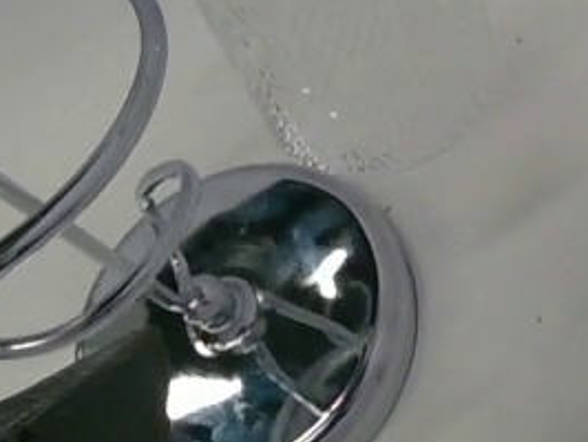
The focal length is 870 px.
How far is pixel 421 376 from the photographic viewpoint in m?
0.33

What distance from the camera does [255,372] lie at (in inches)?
13.12

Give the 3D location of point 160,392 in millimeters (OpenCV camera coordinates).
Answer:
(-22, 29, 149)

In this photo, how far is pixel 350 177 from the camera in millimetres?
382

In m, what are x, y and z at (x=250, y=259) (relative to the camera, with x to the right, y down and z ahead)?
(-0.016, 0.016, 0.362)

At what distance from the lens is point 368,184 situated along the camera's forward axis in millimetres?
377

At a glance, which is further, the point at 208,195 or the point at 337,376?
the point at 208,195

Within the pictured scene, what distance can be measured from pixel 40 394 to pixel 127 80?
36.7 cm

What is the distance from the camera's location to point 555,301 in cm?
31.8

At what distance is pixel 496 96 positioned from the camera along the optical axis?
14.63 inches

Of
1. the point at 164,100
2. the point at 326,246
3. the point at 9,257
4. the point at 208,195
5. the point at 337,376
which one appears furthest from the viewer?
the point at 164,100

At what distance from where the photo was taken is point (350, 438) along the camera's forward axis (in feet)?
1.06

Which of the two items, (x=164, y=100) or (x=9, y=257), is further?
(x=164, y=100)

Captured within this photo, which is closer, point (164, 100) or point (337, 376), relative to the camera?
point (337, 376)

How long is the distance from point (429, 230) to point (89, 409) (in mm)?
252

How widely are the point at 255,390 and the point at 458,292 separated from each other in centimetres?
8.6

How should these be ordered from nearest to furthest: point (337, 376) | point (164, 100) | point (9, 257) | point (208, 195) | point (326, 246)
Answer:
point (9, 257) → point (337, 376) → point (326, 246) → point (208, 195) → point (164, 100)

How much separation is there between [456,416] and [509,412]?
2.0 cm

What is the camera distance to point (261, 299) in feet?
1.15

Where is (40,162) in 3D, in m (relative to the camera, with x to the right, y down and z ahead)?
(-0.126, -0.030, 0.465)

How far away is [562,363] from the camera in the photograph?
1.005 feet

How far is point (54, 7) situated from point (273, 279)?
25.6 cm

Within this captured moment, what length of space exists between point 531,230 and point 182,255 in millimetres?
143
